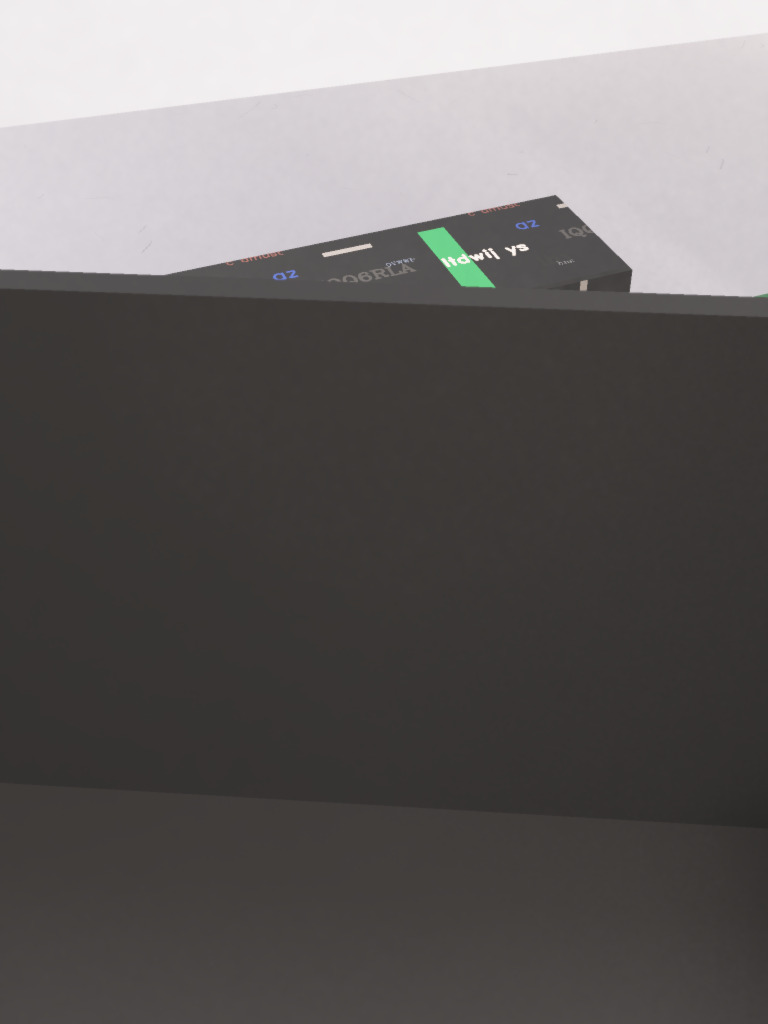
Q: From the camera's point of view, which is nearer: the surface at (399,716) or the surface at (35,167)?
A: The surface at (399,716).
Q: What's the distance from my viewpoint to the surface at (49,447)? No need to be exact.
A: 225 mm.
Q: Camera-wise, the surface at (514,341) or the surface at (69,102), which is closer?
A: The surface at (514,341).
Q: How far away from the viewer does the surface at (635,790) sit? No need to be exact.
A: 269 mm.
Q: Give me the range from the camera to the surface at (644,662). No need to be exact.
A: 246 mm.
Q: How far from the surface at (35,167) is the surface at (644,662)? No need to be exact.
A: 332 mm.
